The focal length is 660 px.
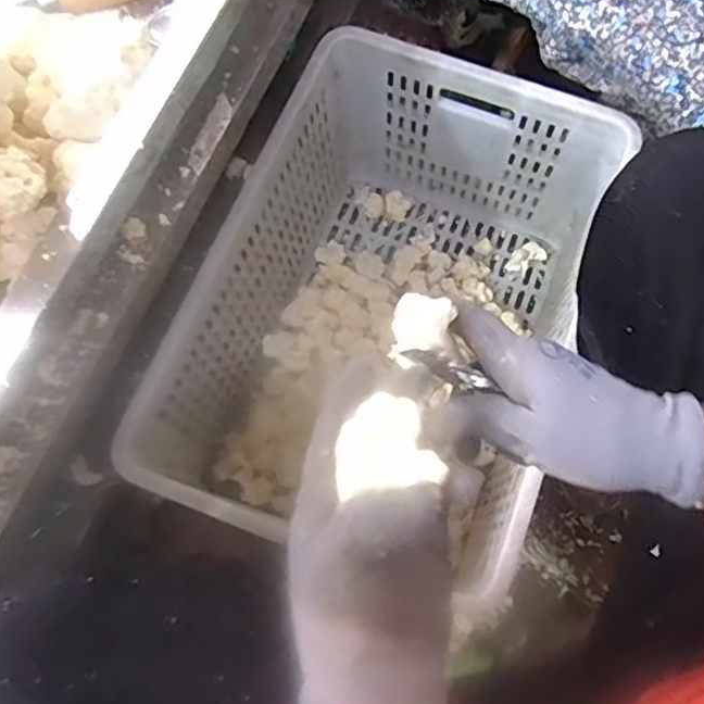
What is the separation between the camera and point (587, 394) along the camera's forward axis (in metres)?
0.314

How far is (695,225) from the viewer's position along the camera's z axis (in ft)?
1.295

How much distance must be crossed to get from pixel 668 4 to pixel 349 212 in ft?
1.600

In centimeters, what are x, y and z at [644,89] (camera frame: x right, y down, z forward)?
(25.7, -23.1, 55.9)

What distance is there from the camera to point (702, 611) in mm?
375

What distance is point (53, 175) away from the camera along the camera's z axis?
1.636 ft

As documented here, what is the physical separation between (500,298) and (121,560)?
56.7 centimetres

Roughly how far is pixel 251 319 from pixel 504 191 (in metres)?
0.364

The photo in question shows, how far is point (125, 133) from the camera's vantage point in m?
0.469

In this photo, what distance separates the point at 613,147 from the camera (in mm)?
685

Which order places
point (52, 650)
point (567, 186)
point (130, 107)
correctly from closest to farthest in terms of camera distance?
point (52, 650) → point (130, 107) → point (567, 186)

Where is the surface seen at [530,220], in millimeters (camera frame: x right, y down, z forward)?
(243, -179, 876)

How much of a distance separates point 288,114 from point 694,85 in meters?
0.390

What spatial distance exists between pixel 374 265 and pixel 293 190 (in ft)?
0.601

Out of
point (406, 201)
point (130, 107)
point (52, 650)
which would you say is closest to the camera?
point (52, 650)

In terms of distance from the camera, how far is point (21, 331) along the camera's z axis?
420 millimetres

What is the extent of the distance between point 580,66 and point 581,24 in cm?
5.7

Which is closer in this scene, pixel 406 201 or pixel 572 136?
pixel 572 136

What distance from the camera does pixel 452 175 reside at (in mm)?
855

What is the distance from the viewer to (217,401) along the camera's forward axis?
2.471 feet

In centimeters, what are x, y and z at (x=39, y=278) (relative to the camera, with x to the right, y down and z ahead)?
(-19.6, -4.6, 43.0)

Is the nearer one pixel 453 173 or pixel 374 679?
pixel 374 679

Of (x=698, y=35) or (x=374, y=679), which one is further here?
(x=698, y=35)
